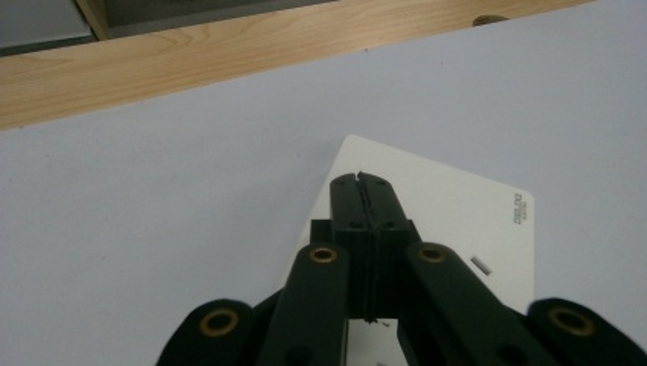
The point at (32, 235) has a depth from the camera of fourteen centimetres.
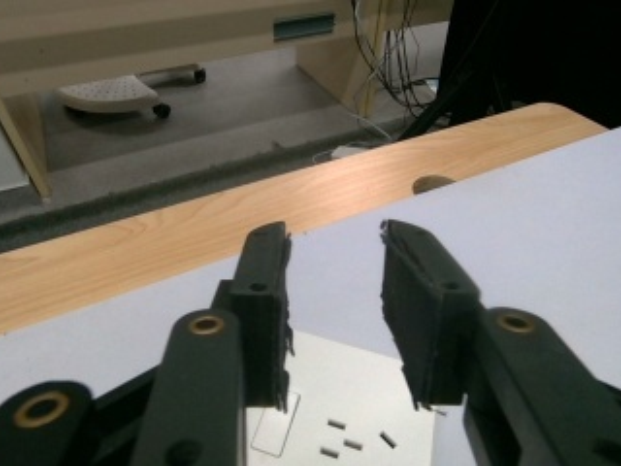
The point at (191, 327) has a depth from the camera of seven centimetres.
